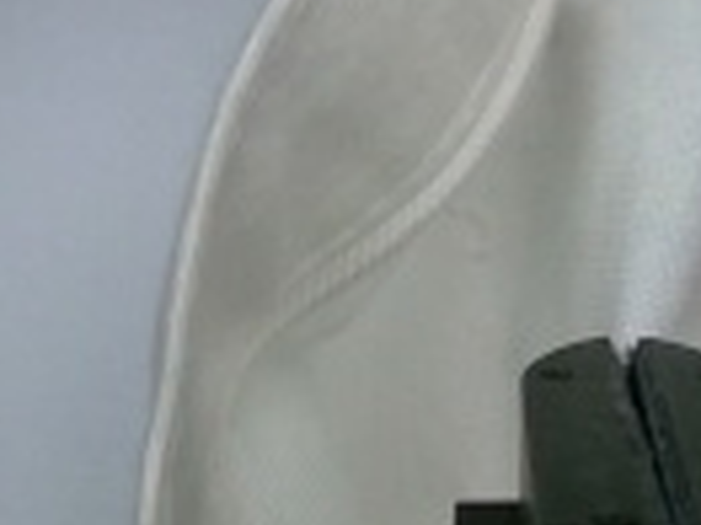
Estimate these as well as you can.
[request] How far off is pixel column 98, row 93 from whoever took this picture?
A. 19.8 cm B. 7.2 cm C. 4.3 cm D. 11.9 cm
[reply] A. 19.8 cm
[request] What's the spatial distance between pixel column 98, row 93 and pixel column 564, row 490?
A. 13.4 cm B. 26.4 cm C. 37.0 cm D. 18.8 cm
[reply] A. 13.4 cm
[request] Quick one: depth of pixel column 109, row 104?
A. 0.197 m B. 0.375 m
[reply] A. 0.197 m
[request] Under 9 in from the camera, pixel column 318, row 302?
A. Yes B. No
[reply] A. Yes
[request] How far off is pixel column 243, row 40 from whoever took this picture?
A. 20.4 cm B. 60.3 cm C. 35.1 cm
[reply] A. 20.4 cm
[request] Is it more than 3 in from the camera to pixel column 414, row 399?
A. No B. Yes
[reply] B. Yes
